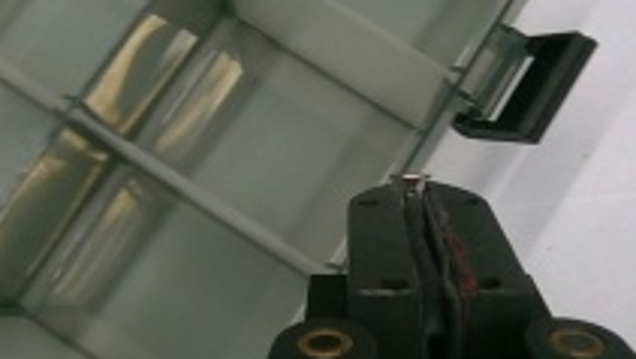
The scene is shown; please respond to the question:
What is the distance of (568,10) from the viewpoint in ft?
0.60

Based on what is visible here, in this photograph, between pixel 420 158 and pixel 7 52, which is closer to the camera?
pixel 420 158

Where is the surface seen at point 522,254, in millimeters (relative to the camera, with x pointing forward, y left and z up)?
(171, -55, -20)

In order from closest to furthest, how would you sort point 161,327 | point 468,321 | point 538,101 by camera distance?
point 468,321 → point 538,101 → point 161,327

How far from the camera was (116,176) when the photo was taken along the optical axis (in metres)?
0.17

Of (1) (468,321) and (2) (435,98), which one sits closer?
(1) (468,321)

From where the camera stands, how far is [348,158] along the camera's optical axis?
0.17m

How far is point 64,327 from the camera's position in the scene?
0.17m

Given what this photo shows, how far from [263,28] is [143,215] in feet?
0.19

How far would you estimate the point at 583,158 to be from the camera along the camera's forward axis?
6.92 inches

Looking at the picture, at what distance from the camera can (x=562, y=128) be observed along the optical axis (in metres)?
0.18

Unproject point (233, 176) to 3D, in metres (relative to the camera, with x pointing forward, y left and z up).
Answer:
(0.174, 0.022, 0.001)

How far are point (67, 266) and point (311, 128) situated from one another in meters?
0.07

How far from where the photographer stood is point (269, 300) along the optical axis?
16.7 centimetres

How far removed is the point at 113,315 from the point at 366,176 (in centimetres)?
7.4

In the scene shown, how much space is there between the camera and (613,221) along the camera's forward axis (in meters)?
0.17

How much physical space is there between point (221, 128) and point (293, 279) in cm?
4.4

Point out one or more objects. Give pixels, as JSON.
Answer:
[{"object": "small screw", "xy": [411, 179]}]
